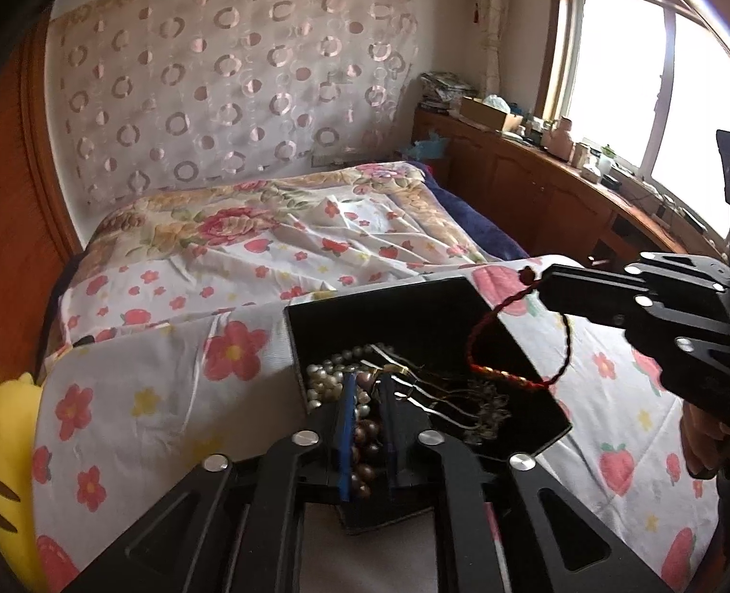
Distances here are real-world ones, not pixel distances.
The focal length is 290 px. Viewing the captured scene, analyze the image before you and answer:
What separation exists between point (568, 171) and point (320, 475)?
1.48 m

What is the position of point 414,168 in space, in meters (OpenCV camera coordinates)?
(0.218, -0.569, 1.210)

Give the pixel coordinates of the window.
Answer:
[655,69]

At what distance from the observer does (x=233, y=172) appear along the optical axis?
1.63 m

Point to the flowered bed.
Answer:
[177, 346]

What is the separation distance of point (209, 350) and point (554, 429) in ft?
0.80

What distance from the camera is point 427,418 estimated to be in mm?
88

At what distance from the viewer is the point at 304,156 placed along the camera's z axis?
1.79 m

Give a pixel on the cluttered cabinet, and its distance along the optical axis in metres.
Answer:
(536, 174), 1.183 metres

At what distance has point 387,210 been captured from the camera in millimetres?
954

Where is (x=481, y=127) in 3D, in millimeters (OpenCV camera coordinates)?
(668, -980, 1399)

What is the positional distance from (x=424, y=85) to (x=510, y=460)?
2.29m

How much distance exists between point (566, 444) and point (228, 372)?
0.26 metres

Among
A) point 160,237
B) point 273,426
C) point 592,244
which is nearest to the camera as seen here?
point 273,426

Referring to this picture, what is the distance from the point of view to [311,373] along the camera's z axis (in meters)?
0.17

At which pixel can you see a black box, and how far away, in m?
(416, 313), 0.198 m

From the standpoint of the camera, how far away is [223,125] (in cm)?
139.8

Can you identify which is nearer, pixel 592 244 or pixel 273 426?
pixel 273 426

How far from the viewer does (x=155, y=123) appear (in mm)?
1165

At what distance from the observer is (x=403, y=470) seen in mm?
69

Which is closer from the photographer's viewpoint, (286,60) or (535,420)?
(535,420)

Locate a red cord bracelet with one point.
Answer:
(507, 361)
